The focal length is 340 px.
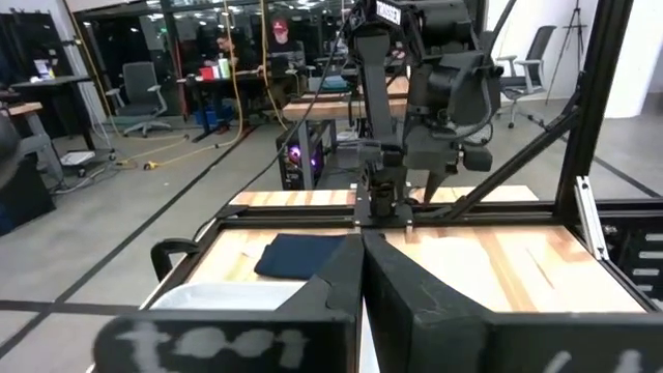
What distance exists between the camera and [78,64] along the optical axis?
3781 millimetres

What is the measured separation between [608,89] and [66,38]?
192.25 inches

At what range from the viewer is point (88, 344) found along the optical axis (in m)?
1.491

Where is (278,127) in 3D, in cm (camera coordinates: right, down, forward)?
(-75.4, -84.4, 457.2)

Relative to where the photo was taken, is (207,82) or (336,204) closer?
(336,204)

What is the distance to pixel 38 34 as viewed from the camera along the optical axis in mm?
3451

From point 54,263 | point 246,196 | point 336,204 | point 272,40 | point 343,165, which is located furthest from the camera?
point 272,40

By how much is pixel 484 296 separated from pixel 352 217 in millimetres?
309

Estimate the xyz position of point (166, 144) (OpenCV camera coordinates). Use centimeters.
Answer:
(-209.2, -56.8, 417.4)

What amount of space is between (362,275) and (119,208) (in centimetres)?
318.5

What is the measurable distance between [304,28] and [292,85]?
29.53 inches

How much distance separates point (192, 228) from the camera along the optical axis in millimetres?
2351

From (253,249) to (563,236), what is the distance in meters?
0.603

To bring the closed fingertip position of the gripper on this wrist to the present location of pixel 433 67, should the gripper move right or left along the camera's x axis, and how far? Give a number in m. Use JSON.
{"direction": "right", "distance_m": 0.111}

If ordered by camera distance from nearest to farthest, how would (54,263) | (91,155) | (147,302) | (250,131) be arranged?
1. (147,302)
2. (54,263)
3. (91,155)
4. (250,131)

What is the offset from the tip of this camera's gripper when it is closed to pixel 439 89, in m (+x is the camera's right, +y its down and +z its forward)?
(0.116, -0.138, 0.287)

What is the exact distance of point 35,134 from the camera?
9.923 ft

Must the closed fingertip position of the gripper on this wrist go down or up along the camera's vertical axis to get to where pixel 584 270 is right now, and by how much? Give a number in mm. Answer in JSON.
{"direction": "down", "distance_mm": 115}

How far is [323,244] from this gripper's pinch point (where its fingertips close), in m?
0.557

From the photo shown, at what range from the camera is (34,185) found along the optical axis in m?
2.650

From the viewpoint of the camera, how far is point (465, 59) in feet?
1.199

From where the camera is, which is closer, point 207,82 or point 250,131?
point 207,82

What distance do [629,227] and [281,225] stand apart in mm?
702

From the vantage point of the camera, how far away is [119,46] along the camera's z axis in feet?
13.971

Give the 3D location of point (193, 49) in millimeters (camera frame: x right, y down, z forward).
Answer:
(-1764, -1768, 4185)

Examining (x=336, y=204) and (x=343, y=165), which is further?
(x=343, y=165)

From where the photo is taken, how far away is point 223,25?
404.4 cm
